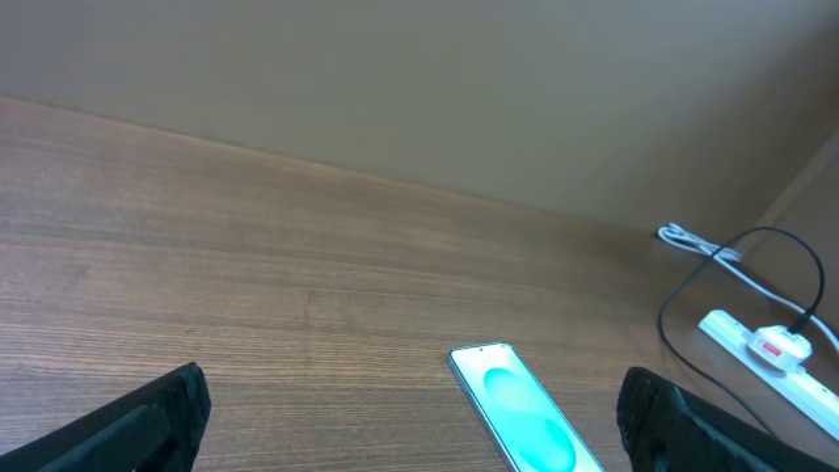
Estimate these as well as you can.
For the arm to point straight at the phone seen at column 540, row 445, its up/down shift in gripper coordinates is 0.200 meters down.
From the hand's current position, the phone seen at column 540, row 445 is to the right.
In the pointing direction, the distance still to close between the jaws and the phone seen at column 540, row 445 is 0.140 meters.
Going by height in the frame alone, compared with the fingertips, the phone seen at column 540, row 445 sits lower.
